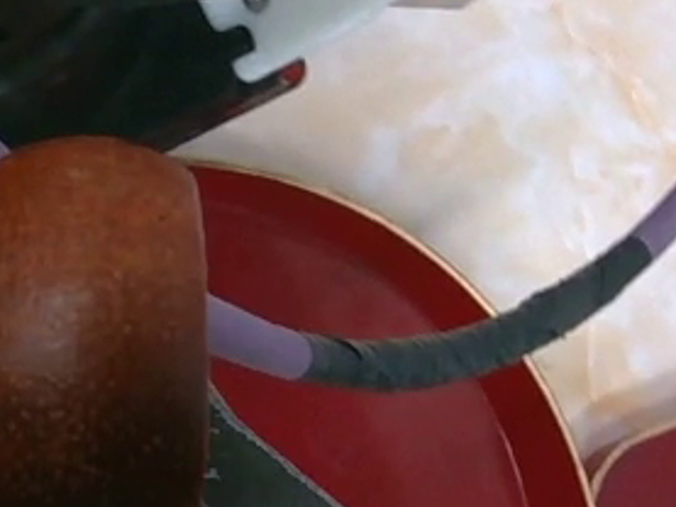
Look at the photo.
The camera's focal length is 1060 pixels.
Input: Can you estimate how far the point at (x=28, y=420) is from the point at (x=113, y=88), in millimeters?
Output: I'd say 161 mm.
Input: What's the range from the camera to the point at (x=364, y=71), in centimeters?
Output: Close to 38.0 cm.
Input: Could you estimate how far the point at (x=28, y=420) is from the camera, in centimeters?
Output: Around 6.7 cm.
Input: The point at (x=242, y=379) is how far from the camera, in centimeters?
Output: Its depth is about 35.6 cm.
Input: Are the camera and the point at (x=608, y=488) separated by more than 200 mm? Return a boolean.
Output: True
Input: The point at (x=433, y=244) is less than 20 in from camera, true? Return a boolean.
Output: True
